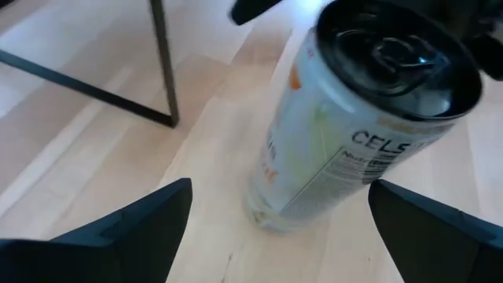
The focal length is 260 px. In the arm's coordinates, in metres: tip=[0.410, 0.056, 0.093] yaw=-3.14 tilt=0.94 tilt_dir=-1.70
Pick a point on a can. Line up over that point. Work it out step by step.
Can: pixel (330, 134)
Spot straight below the gripper: (244, 240)
Offset right in the picture ≈ 0.016 m
Offset up in the picture ≈ 0.014 m
Picture right, in the arm's axes = (cos(yaw), sin(yaw)) = (cos(-3.14), sin(-3.14)) = (-1.000, -0.002)
Picture up, in the arm's axes = (-sin(yaw), cos(yaw)) = (0.002, -1.000)
Move = offset right × picture right + offset up × picture up = 0.016 × (-1.000, -0.002) + 0.014 × (0.002, -1.000) = (-0.016, -0.014) m
New position = tip + move = (0.410, 0.056) + (-0.016, -0.014) = (0.394, 0.042) m
Distance to move = √((-0.016)² + (-0.014)²) = 0.021 m
Lined up to begin with (within 0.02 m)? 0.021 ≥ 0.02, so no
